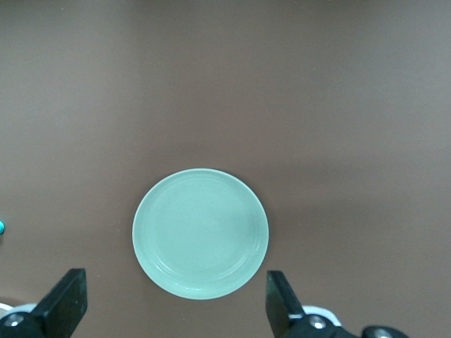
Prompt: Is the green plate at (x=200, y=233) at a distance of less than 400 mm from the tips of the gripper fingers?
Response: yes

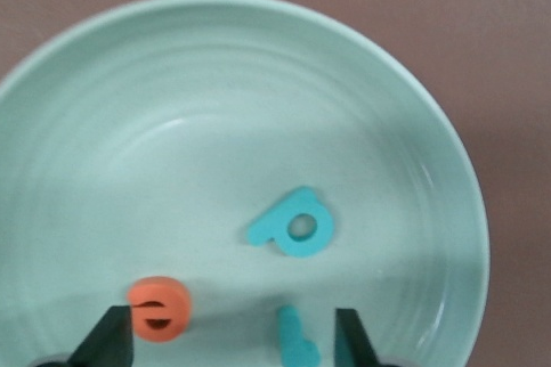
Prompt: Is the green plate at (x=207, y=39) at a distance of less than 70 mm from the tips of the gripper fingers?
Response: no

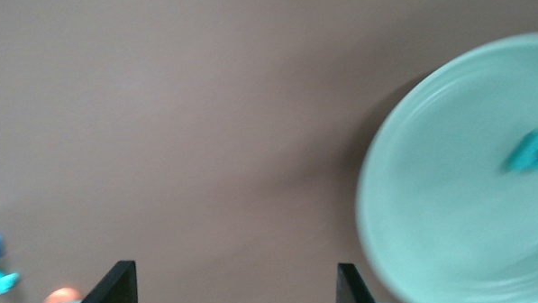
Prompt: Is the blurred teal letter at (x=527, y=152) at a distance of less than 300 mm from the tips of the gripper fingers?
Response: yes

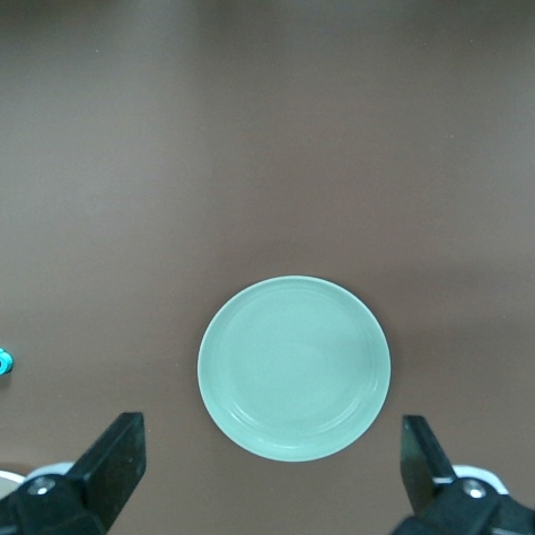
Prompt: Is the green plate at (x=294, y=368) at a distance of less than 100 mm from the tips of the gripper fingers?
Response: no

